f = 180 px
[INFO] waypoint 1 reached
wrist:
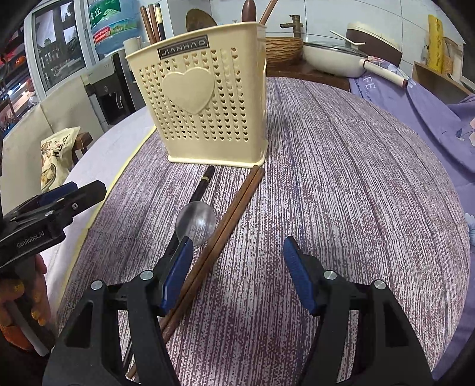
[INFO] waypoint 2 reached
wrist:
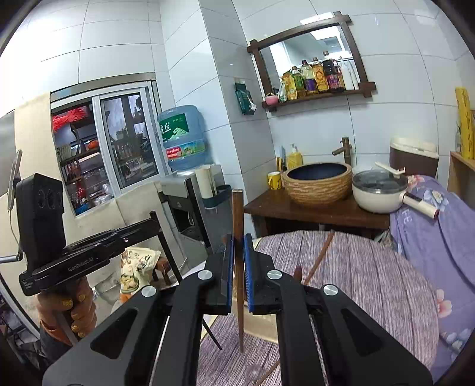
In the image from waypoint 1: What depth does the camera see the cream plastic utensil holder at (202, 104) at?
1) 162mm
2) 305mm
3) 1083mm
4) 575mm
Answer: 1
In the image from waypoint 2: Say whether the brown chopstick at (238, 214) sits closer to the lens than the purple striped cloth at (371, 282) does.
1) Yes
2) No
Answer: 1
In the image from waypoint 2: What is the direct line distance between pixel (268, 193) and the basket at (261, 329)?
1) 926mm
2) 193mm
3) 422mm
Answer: 1
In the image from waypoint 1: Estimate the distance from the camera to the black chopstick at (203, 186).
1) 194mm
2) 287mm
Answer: 1
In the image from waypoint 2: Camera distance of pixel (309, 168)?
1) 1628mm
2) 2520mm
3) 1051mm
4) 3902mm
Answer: 3
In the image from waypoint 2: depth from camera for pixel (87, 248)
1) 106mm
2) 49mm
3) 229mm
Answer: 1
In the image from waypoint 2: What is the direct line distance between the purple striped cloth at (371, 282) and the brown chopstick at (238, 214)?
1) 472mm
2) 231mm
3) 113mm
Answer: 1
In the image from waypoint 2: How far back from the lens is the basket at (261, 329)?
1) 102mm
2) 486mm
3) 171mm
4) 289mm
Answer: 4
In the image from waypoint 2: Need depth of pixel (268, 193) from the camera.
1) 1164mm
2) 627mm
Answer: 1
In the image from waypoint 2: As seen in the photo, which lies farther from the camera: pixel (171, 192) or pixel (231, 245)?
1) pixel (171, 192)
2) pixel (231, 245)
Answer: 1
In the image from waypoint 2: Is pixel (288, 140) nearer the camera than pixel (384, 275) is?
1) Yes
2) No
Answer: 2
